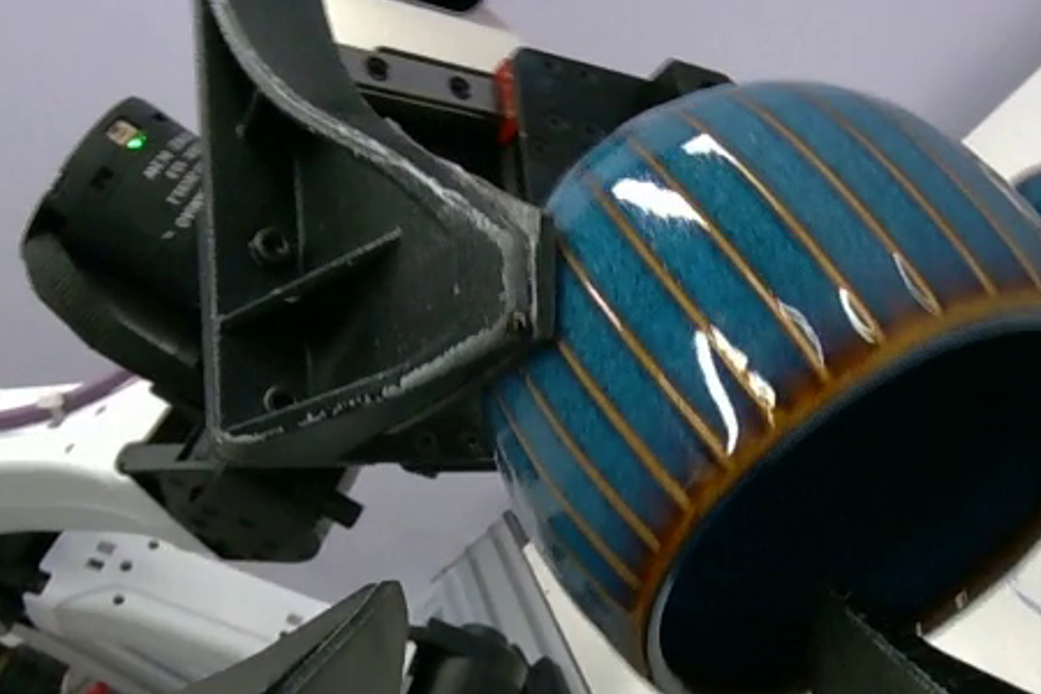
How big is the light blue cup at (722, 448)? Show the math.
True span ≈ 7.2 cm
Edges: (583, 607), (977, 159)
Span in pixels = √((977 - 583)² + (607 - 159)²) = 597 px
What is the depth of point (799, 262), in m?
0.096
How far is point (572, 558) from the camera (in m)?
0.114
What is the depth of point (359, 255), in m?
0.138
